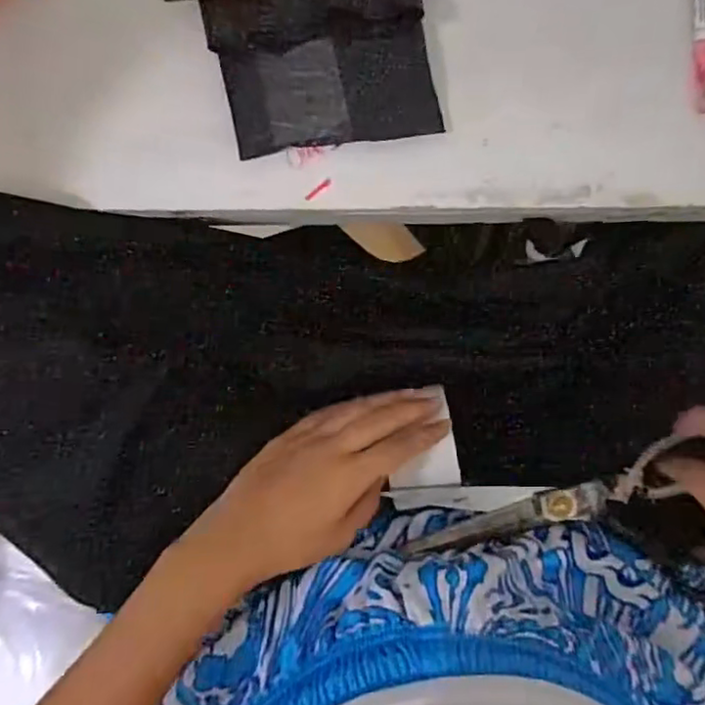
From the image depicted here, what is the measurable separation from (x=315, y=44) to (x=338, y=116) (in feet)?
0.15

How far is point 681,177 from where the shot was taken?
372 mm

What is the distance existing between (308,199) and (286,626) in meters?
0.25

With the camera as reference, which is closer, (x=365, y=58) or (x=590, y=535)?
(x=365, y=58)

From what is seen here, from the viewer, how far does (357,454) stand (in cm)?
38.4

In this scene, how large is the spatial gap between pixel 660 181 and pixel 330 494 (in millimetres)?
281

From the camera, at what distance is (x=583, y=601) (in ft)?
1.30

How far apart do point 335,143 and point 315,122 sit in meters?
0.02

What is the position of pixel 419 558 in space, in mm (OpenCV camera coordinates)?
(43, 123, 391)

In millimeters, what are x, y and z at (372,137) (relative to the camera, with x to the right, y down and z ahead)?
(13, -133, 374)

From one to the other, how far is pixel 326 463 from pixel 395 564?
0.248 feet

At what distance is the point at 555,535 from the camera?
0.40 metres

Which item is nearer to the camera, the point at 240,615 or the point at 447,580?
the point at 447,580

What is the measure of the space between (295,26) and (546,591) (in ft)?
1.23

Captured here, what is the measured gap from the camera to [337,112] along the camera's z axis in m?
0.37

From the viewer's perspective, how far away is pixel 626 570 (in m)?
0.39

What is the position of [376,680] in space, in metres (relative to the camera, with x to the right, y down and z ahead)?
(0.015, 0.166, 0.342)

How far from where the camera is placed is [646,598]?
1.288 feet

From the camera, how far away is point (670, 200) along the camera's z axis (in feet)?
1.22

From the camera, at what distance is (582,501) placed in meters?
0.40
